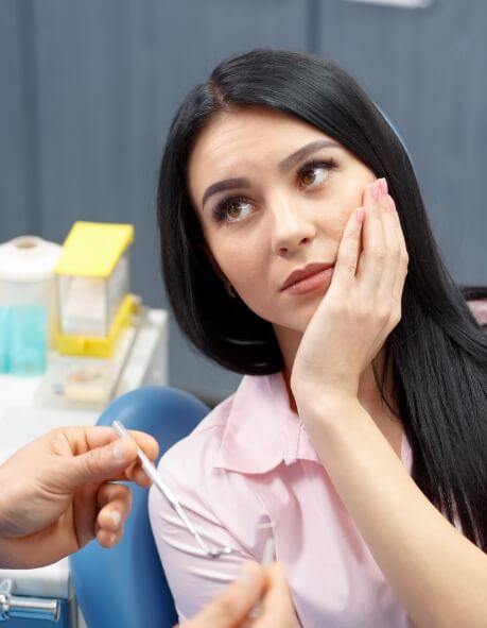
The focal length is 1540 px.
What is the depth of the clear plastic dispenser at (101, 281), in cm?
150.7
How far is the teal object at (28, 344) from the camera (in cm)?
150.3
